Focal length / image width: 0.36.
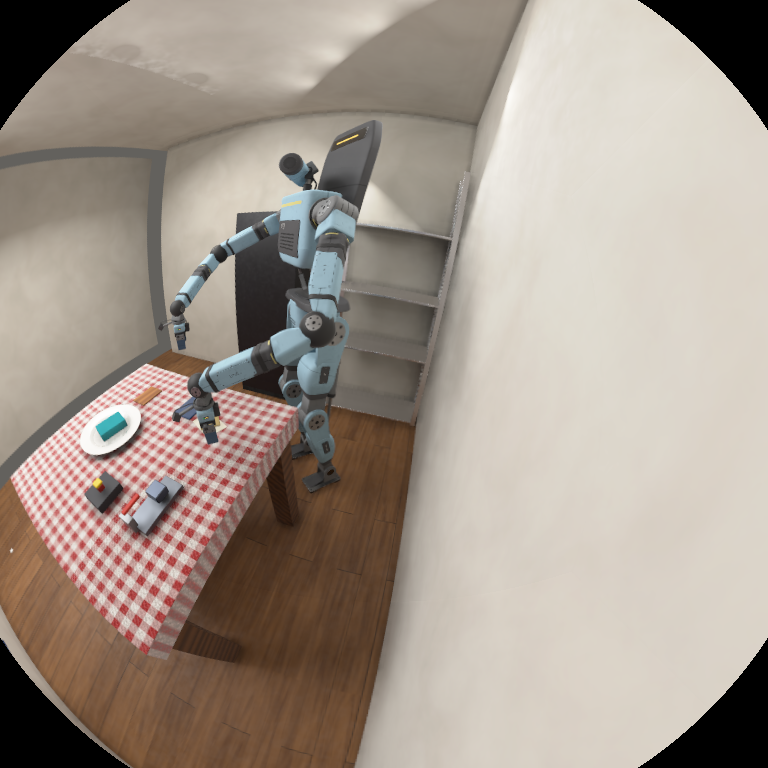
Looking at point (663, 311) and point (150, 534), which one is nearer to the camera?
point (663, 311)

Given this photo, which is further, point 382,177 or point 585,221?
point 382,177

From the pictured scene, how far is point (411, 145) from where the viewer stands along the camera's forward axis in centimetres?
146.7

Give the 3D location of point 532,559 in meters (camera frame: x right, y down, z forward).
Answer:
(0.161, 0.190, 0.228)

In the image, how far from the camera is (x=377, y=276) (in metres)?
2.014

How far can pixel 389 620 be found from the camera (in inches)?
36.32

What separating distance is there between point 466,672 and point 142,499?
0.896 meters

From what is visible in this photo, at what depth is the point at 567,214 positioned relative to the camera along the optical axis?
27.5cm

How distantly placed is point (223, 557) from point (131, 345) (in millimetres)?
2959

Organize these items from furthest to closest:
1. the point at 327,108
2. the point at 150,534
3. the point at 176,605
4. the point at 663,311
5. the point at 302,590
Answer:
the point at 327,108, the point at 302,590, the point at 150,534, the point at 176,605, the point at 663,311

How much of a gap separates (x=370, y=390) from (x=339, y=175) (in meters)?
1.852

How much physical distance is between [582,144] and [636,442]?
0.382 meters

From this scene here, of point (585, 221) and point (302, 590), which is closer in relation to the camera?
point (585, 221)

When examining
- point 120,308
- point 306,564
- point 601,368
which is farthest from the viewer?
point 120,308

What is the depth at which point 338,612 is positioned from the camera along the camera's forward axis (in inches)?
38.53

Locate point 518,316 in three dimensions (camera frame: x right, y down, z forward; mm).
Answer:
(243, -122, 451)

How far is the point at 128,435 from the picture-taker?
0.704 meters

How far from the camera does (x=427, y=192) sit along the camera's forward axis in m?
1.639

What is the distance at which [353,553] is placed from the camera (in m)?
1.279

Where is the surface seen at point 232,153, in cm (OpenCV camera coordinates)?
(-133.2, -202.7, 157.9)

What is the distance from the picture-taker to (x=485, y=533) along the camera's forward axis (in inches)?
14.81

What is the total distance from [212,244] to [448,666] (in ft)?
9.953

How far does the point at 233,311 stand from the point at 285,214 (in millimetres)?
1722
